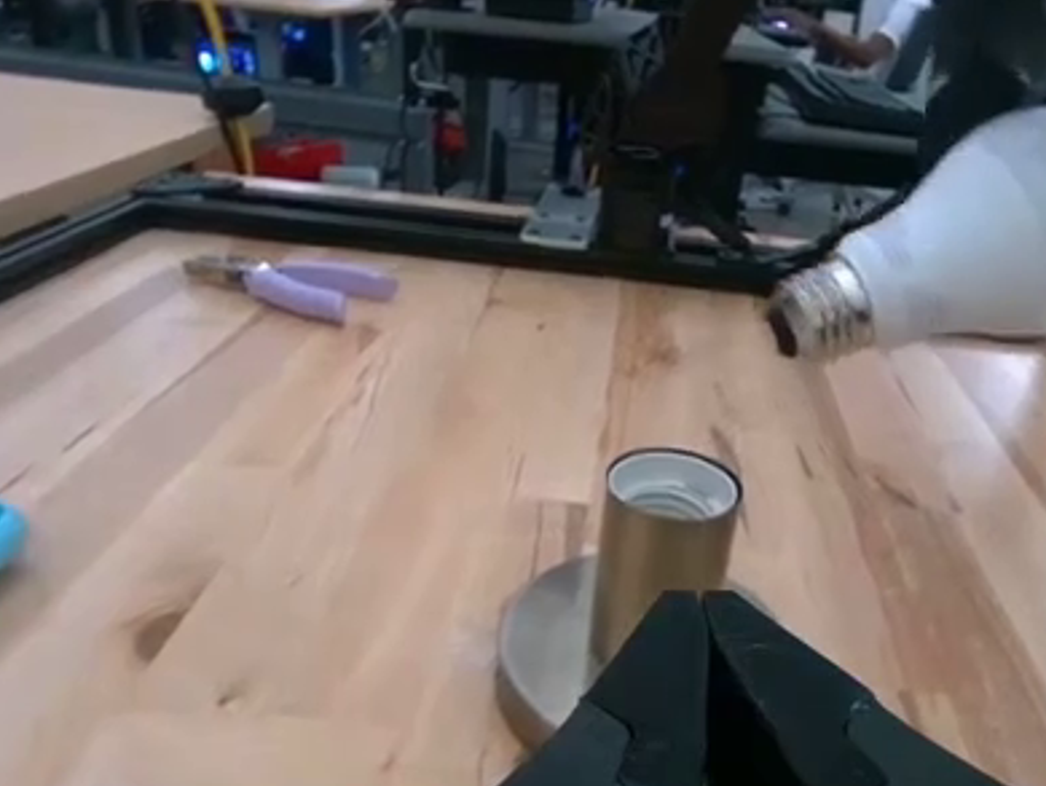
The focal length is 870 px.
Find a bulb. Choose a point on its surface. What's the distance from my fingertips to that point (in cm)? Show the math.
Where the fingertips would meet: pixel (712, 633), depth ≈ 11.0 cm
Bulb: pixel (985, 258), depth ≈ 21.6 cm
Ahead = object depth − fingertip depth = 21.6 − 11.0 = 10.6 cm
Right of the fingertips ≈ 7.8 cm
Down from the fingertips ≈ -7.5 cm
Distance = √(ahead² + right² + down²) = √(10.6² + 7.8² + (-7.5)²) = 15.1 cm
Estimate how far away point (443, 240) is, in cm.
65.1
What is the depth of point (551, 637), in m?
0.282
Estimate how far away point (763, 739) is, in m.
0.073
